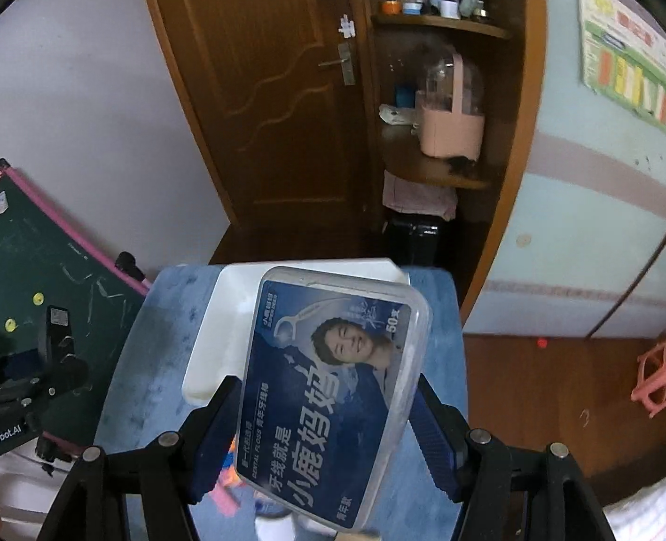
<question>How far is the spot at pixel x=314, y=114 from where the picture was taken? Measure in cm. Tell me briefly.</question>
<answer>The spot at pixel x=314, y=114 has a depth from the camera of 113.3 cm.</answer>
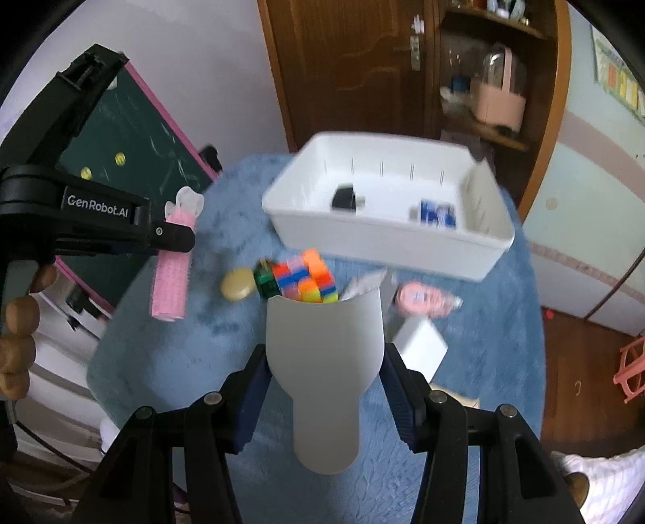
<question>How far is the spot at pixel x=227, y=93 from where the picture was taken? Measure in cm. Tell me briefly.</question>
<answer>The spot at pixel x=227, y=93 has a depth from the camera of 81.8 cm.</answer>
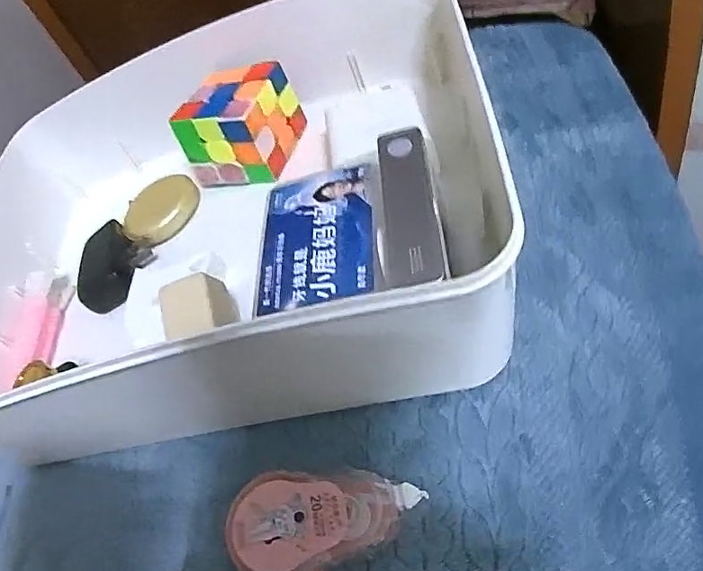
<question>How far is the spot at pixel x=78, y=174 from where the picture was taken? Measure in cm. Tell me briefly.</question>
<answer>The spot at pixel x=78, y=174 has a depth from the camera of 39.3 cm.</answer>
